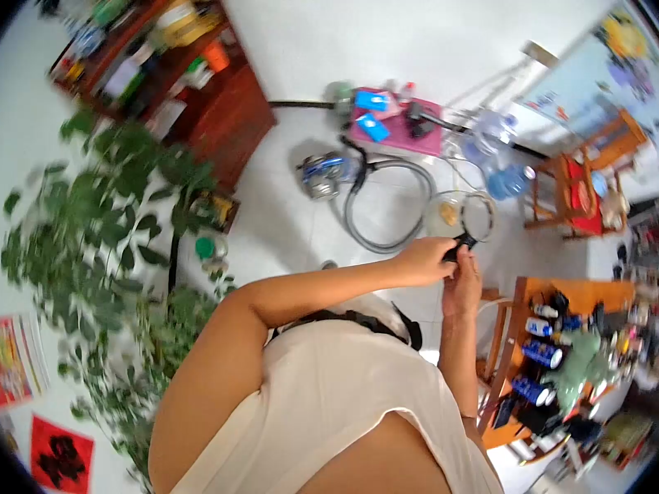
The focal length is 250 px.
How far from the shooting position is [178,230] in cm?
145.7

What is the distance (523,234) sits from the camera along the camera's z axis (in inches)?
51.74

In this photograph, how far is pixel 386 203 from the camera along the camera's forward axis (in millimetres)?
1348

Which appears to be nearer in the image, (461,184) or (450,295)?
(450,295)

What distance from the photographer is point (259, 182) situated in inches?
56.97

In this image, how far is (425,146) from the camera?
3.994 feet

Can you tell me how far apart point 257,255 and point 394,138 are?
1.029 m

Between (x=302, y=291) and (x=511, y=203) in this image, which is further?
(x=511, y=203)

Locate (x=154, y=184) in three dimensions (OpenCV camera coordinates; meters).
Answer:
(-0.370, -0.127, 0.428)

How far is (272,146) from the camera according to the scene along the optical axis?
1.412m

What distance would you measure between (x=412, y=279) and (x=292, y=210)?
47.35 inches

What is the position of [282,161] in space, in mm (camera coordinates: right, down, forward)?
(-285, -506, 1433)

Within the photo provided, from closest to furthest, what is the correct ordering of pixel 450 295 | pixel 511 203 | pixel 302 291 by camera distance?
pixel 302 291
pixel 450 295
pixel 511 203

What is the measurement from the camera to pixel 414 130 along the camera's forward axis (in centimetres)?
115.1

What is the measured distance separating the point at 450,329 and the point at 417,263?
5.14 inches

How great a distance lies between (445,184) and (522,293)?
34.47 inches

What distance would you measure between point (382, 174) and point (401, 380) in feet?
3.974

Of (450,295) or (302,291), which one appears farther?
(450,295)

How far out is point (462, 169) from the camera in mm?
1418

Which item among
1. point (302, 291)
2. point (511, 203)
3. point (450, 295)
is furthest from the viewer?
point (511, 203)

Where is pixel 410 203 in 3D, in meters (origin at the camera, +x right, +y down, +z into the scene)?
(0.479, -0.254, 1.430)

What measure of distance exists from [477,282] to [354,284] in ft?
0.679

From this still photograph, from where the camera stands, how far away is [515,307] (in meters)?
0.720
